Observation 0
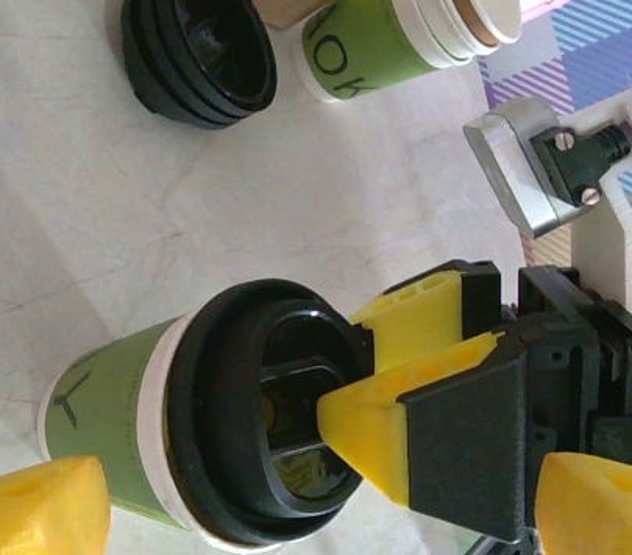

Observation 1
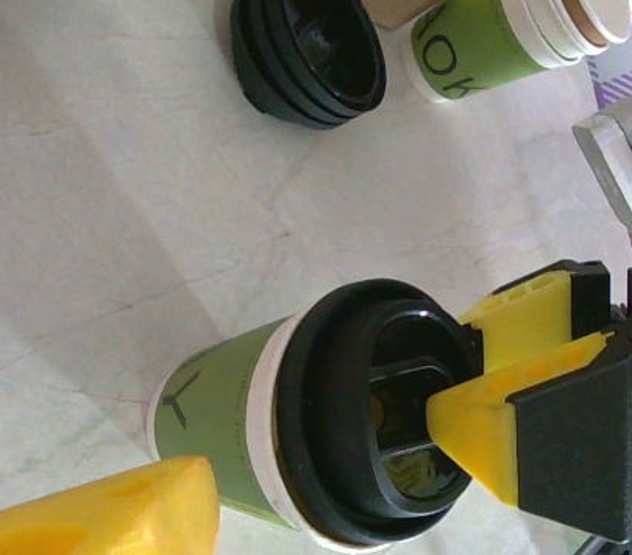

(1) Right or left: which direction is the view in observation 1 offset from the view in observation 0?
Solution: Left
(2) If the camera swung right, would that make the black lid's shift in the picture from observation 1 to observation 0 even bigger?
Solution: Yes
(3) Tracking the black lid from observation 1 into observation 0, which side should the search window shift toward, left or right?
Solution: Left
